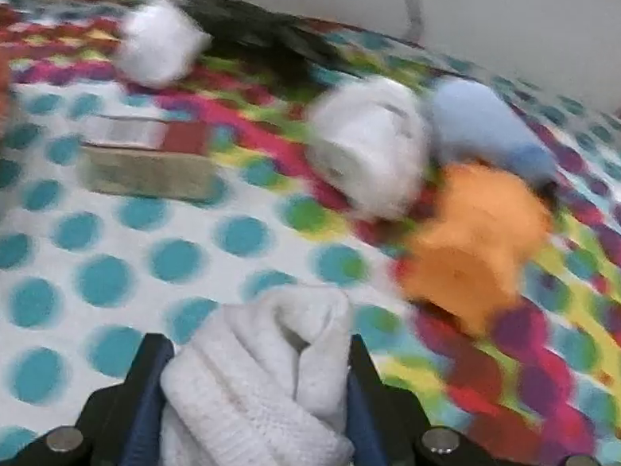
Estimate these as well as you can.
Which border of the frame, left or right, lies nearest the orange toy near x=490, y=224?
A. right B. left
A. right
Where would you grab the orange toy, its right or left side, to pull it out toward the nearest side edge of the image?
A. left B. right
B. right
